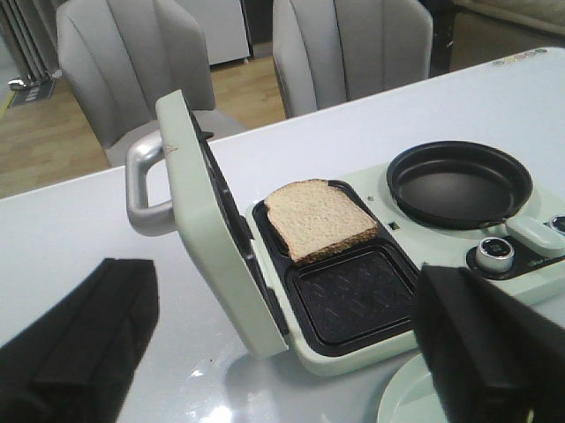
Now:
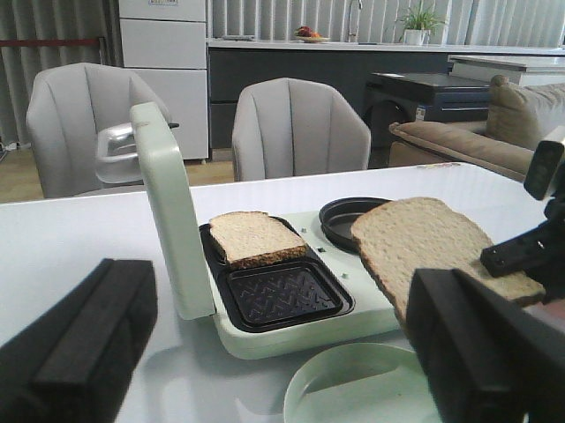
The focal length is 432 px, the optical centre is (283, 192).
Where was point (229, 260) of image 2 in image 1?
[294, 257]
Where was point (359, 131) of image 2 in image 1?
[418, 19]
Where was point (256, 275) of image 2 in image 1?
[325, 268]
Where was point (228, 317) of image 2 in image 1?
[302, 335]
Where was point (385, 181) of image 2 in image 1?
[455, 92]
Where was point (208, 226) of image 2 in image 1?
[265, 207]
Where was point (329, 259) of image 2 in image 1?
[405, 239]
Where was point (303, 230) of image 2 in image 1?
[369, 198]
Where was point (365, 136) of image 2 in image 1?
[425, 23]
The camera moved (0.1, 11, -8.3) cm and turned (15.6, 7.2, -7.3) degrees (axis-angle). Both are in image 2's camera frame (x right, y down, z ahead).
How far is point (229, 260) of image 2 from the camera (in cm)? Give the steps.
In image 1: (294, 257)
Lens distortion: small
Without the rotation = (294, 257) rotated by (-15.6, -7.2, 7.3) degrees = (221, 384)
Shift in y = 384 − 260 = 124 px
Pixels from centre = 384 − 192 = 192 px
Depth = (focal length × move down − pixels from centre × move ahead) / shift = (432 × 11 − 192 × (-8.3)) / 124 = (4752 − (-1593.6)) / 124 = 6345.6 / 124 = 51.2 cm
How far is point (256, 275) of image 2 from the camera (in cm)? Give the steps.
In image 1: (325, 268)
Lens distortion: small
Without the rotation = (325, 268) rotated by (-15.6, -7.2, 7.3) degrees = (253, 400)
Shift in y = 400 − 275 = 125 px
Pixels from centre = 400 − 192 = 208 px
Depth = (focal length × move down − pixels from centre × move ahead) / shift = (432 × 11 − 208 × (-8.3)) / 125 = (4752 − (-1726.4)) / 125 = 6478.4 / 125 = 51.8 cm
